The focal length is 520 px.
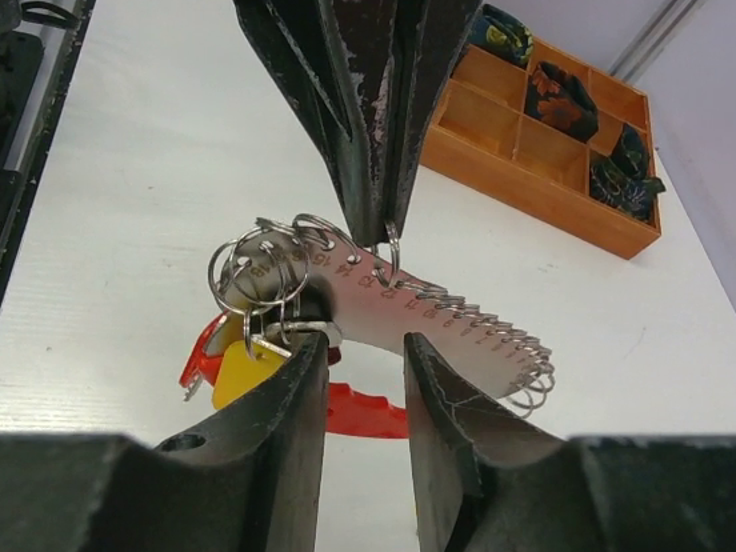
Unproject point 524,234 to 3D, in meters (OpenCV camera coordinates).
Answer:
(0.161, -0.043, 0.534)

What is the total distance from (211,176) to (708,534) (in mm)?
458

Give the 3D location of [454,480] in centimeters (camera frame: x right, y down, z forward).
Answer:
(1.0, 2.5, 6.2)

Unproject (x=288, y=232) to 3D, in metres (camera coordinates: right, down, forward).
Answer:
(-0.022, -0.012, 0.148)

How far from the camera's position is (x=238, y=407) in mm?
91

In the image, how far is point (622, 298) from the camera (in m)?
0.531

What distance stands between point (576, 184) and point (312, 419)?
0.525 m

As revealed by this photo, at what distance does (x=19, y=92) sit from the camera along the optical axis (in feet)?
1.399

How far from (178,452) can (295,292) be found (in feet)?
0.284

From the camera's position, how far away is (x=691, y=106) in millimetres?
688

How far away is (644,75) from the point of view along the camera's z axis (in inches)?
30.28

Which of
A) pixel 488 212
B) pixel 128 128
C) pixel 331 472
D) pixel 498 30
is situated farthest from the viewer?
pixel 498 30

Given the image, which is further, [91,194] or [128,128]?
[128,128]

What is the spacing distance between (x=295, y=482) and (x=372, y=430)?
16.0cm

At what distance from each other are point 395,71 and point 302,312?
0.247ft

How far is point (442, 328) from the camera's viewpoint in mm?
183

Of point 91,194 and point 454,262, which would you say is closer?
point 91,194

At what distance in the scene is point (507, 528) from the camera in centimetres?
5.0

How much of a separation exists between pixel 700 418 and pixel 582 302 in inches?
5.94

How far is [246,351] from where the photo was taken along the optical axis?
0.531 ft

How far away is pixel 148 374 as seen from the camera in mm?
346

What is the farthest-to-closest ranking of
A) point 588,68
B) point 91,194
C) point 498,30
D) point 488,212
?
1. point 588,68
2. point 498,30
3. point 488,212
4. point 91,194

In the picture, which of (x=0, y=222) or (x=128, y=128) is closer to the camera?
(x=0, y=222)
